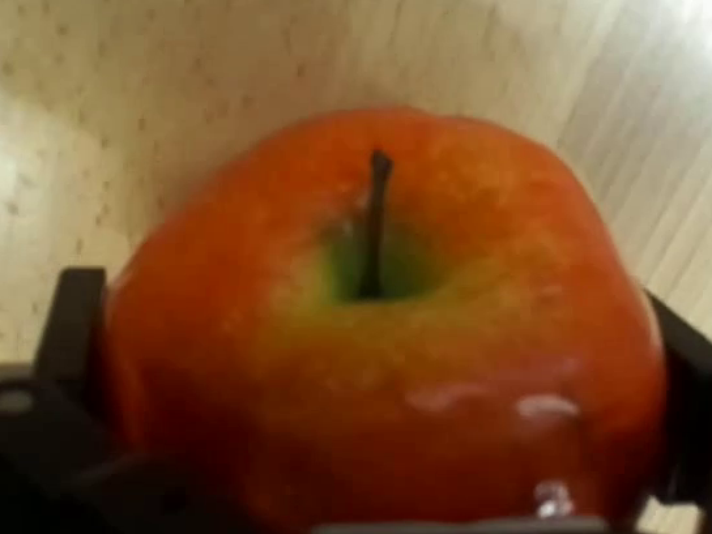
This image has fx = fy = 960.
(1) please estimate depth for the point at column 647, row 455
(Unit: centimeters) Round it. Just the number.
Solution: 13
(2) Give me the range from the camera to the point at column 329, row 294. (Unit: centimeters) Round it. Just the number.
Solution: 13
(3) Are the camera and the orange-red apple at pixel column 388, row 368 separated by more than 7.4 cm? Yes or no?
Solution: yes
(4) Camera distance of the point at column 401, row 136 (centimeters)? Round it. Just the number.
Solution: 14
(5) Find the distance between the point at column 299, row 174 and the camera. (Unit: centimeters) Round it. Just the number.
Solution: 14
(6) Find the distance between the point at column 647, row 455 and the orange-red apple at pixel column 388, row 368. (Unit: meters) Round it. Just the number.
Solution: 0.04
